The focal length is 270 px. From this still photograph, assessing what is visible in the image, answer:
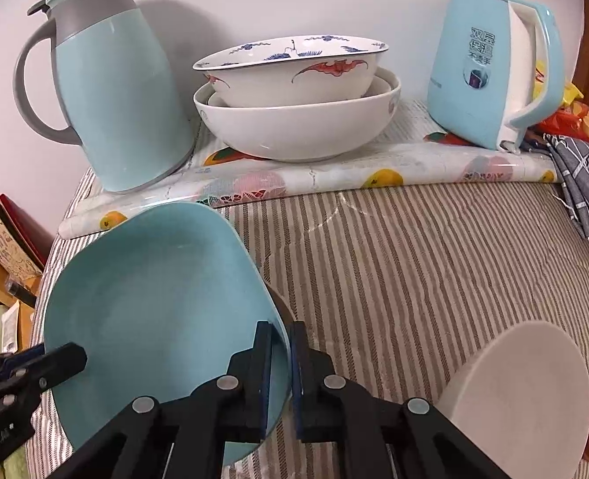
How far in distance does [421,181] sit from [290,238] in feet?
0.432

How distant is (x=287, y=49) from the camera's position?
10.70 inches

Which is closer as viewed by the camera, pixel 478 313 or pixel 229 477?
pixel 229 477

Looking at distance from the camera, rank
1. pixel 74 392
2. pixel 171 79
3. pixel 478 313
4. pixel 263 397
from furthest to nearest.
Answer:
pixel 171 79, pixel 478 313, pixel 74 392, pixel 263 397

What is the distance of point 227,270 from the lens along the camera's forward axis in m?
0.143

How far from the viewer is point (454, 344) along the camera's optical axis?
151mm

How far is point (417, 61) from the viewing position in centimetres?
30.0

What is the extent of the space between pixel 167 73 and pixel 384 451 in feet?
1.020

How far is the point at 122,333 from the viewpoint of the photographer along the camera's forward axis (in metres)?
0.134

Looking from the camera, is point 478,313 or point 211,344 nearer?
point 211,344

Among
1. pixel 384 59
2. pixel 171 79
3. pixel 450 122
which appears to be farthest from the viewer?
pixel 384 59

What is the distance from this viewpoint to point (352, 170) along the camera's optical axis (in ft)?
0.712

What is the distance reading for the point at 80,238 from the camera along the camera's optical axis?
0.227 metres

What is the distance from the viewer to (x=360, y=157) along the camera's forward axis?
22.6 centimetres

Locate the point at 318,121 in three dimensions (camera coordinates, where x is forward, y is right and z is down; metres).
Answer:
(0.175, 0.017, -0.082)

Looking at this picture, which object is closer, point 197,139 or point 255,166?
point 255,166

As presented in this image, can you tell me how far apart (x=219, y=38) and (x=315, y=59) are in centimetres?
19.9

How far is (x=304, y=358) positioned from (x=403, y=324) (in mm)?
103

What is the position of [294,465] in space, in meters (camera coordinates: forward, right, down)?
(0.117, 0.002, 0.130)

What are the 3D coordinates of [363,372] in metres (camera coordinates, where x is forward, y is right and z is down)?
(0.148, 0.043, 0.081)

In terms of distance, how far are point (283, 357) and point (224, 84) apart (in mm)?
195

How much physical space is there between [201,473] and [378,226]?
202mm

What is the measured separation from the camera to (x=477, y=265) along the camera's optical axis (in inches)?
7.24
